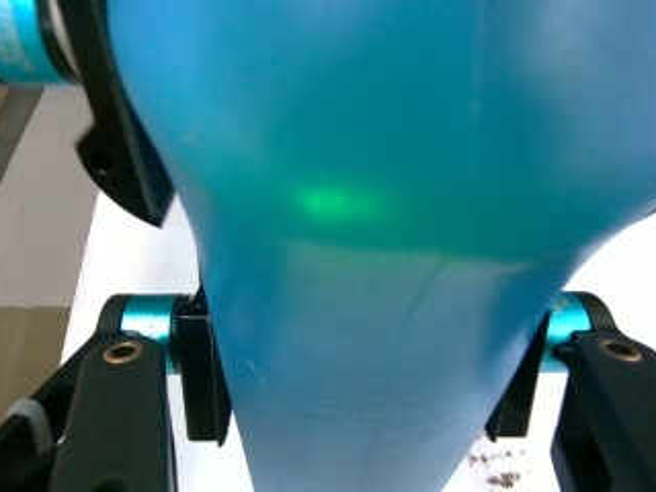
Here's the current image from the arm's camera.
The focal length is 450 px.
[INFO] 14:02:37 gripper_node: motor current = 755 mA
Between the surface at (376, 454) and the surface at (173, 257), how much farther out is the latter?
~8.5 in
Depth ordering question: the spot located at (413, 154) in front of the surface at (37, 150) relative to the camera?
Yes
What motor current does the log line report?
755 mA
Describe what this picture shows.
A large, smooth blue object with a green glow on it fills the middle of the view, with black and teal gripper parts around it and a white surface behind.
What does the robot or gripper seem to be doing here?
It seems to be holding or reaching for a large blue object with its black fingers.
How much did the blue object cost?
The photo doesn't show its price, so I can't tell.
